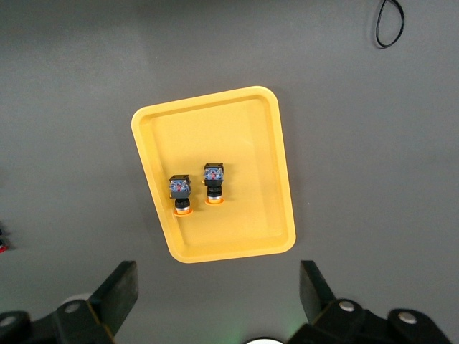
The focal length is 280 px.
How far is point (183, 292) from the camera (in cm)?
66.2
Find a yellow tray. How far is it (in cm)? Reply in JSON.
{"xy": [232, 128], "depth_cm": 51.6}
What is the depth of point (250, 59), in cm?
47.3
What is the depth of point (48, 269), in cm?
66.8
